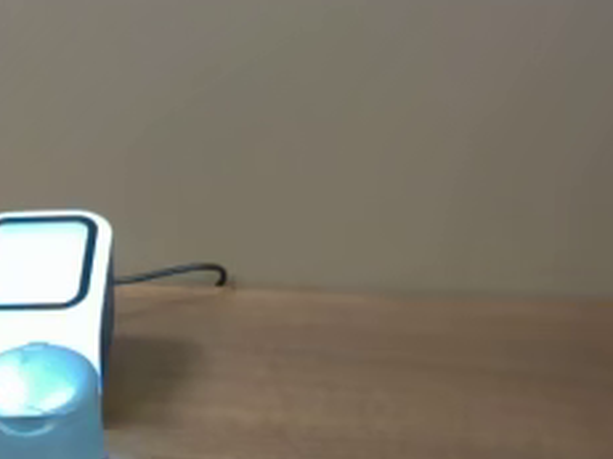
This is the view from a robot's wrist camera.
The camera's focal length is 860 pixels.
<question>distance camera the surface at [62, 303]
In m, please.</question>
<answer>0.462 meters from the camera.</answer>
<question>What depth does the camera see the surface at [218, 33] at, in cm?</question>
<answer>Somewhere near 58.8 centimeters.</answer>
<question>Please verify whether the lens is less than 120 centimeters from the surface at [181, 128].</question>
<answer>Yep.</answer>
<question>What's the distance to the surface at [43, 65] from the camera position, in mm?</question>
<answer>The surface at [43, 65] sits about 602 millimeters away.</answer>
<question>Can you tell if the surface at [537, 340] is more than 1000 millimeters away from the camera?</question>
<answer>Nope.</answer>
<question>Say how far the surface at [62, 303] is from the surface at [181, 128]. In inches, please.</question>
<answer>It's about 7.6 inches.</answer>
